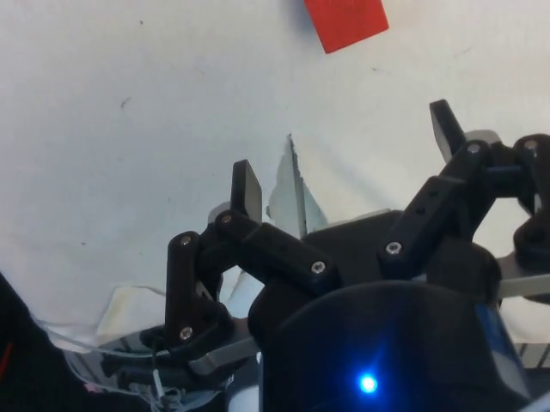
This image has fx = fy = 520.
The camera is 16 inches above the table.
